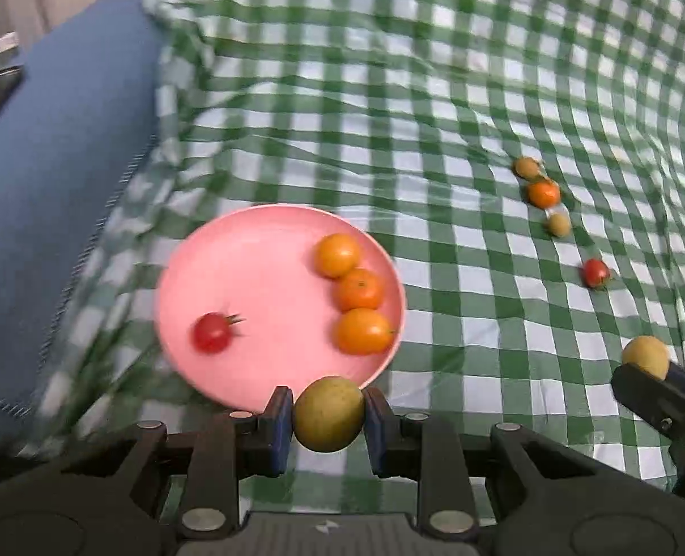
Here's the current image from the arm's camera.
spatial distance the oranges at (x=358, y=295) to pixel (x=200, y=152): 262 mm
3D dist the yellow fruit at (x=328, y=414) to pixel (x=624, y=120): 748 mm
camera depth of the oranges at (x=358, y=295): 332 mm
depth to the yellow fruit at (x=328, y=414): 124 mm
farther from camera (pixel (x=624, y=120) vs pixel (x=468, y=332)): pixel (x=624, y=120)
distance from camera to pixel (x=39, y=298): 255 mm
pixel (x=149, y=193)/pixel (x=630, y=35) closer to camera: pixel (x=149, y=193)
pixel (x=603, y=139) depth estimate: 560 mm
